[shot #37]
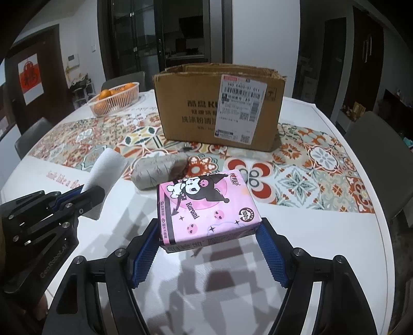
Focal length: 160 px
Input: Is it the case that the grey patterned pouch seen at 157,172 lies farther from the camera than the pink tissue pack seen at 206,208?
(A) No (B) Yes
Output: B
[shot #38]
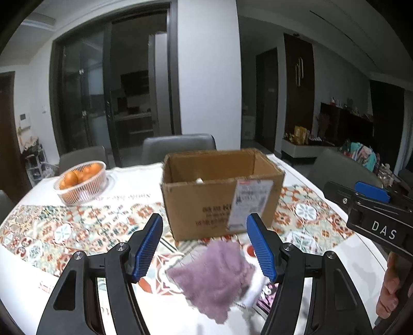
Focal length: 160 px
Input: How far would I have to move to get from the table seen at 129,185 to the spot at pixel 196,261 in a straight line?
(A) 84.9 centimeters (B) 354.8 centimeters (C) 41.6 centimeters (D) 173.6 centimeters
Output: C
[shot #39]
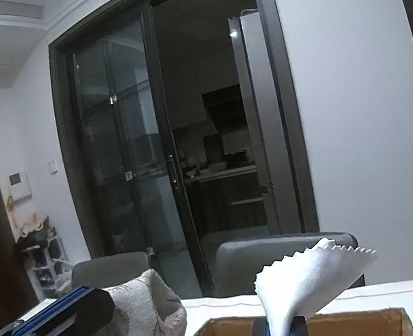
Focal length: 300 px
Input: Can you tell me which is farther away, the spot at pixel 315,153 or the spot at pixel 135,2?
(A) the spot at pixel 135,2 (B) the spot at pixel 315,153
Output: A
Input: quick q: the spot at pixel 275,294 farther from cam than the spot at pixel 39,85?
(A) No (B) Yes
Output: A
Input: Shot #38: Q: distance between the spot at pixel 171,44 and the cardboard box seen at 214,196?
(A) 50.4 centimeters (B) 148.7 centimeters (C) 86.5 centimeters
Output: B
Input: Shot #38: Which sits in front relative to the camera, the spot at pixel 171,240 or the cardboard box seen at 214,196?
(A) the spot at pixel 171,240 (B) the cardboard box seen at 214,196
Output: B
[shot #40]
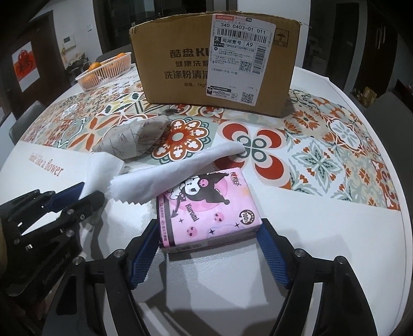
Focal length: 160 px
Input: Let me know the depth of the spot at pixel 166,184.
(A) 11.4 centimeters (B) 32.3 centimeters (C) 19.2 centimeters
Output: A
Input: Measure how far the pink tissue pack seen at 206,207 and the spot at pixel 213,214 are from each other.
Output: 0.7 centimeters
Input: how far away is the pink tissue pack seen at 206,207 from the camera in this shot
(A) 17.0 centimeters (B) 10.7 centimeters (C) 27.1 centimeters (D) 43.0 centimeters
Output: B
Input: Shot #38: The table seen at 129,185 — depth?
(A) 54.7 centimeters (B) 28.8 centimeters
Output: A
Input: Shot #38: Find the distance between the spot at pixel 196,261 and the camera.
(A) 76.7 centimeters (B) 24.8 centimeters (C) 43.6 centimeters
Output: B
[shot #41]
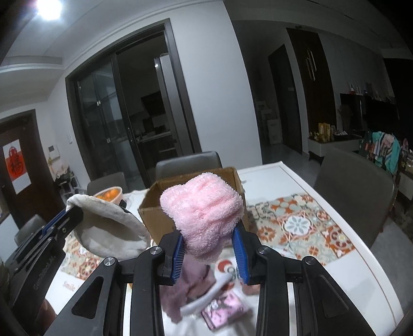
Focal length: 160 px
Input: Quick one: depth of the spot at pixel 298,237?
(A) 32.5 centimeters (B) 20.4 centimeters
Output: A
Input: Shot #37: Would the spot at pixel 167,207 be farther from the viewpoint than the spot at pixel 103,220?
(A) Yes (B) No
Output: B
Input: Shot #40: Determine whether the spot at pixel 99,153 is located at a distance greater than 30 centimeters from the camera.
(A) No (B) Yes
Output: A
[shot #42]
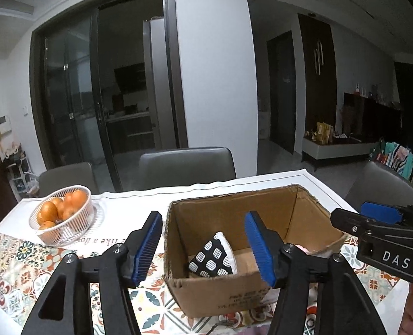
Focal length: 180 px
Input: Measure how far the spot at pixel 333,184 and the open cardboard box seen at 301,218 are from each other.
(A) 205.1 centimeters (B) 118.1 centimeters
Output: A
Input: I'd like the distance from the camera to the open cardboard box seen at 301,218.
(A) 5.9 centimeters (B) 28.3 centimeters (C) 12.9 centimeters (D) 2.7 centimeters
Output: B
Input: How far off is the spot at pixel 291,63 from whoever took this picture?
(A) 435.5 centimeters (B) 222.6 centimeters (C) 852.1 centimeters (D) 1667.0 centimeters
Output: B
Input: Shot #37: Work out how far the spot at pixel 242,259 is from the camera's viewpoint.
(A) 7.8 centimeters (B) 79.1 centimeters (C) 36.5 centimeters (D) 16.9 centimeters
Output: D
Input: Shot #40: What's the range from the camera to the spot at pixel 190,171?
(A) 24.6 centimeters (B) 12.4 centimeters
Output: B
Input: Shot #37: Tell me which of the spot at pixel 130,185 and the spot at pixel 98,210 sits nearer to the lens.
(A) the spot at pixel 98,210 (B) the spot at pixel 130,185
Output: A
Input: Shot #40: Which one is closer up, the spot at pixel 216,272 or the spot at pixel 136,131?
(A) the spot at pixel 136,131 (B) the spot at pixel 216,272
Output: B
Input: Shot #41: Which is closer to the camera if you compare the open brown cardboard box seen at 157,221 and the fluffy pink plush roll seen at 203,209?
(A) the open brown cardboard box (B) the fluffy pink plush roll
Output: B
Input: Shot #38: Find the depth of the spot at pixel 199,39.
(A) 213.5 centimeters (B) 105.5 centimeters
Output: B
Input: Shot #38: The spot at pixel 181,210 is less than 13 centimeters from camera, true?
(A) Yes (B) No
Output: B
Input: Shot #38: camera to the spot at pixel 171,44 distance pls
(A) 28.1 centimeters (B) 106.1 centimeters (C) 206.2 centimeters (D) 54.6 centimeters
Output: B
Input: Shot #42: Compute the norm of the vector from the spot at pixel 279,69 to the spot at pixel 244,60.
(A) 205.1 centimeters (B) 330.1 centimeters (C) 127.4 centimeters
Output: A
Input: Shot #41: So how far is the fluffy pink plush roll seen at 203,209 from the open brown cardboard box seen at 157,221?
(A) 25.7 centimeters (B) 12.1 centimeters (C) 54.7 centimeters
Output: A
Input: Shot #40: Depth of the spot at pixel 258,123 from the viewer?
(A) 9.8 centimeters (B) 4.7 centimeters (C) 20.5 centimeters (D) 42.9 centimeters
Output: C
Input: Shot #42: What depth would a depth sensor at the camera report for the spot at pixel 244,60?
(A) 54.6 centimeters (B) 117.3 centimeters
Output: B
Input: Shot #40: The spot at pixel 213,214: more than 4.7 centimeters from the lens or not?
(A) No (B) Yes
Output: B
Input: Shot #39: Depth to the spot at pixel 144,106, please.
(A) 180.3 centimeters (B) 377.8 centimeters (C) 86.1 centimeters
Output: A
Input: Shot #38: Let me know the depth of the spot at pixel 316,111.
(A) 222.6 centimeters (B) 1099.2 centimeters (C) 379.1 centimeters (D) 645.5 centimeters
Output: A
